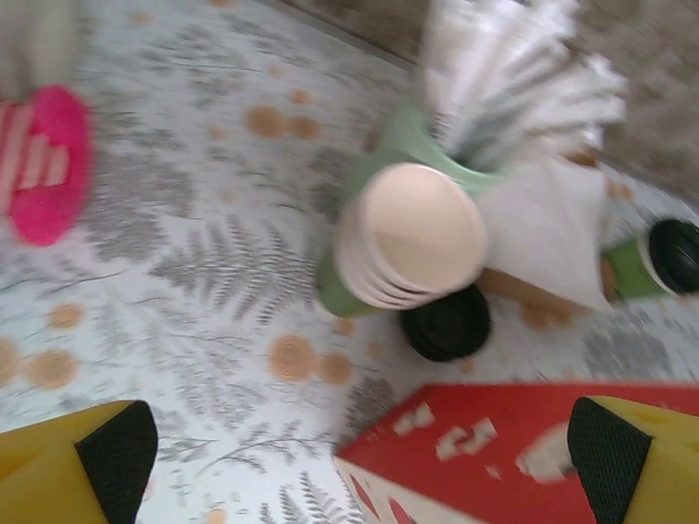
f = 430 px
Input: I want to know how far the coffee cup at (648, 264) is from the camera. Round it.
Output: Approximately 0.44 meters.
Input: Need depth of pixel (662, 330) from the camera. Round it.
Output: 0.57 meters.
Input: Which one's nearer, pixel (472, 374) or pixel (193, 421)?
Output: Pixel (193, 421) is closest.
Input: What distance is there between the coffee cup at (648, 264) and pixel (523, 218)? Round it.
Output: About 0.13 meters.
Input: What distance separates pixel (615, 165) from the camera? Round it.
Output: The depth is 0.66 meters.
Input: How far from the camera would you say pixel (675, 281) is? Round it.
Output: Maybe 0.43 meters.
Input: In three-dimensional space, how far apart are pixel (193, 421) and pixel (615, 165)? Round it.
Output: roughly 0.69 meters
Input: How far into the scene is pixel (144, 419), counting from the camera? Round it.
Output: It's about 0.09 meters away.
